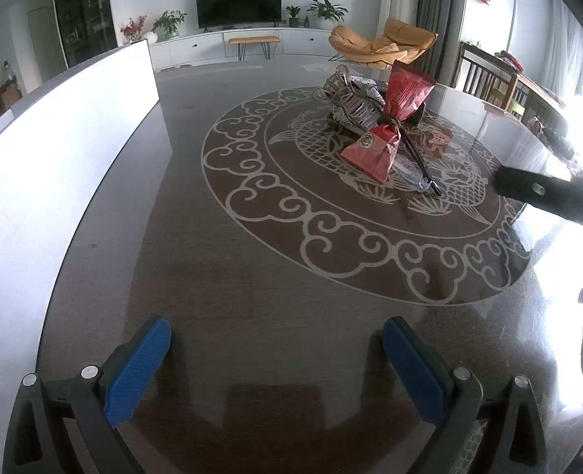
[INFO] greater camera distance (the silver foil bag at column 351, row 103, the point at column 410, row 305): the silver foil bag at column 351, row 103
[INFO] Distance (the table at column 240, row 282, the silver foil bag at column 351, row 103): 18.9 cm
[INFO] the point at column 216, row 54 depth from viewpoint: 206.2 cm
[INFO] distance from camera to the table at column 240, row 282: 13.0 cm
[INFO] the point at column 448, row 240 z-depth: 15.6 cm
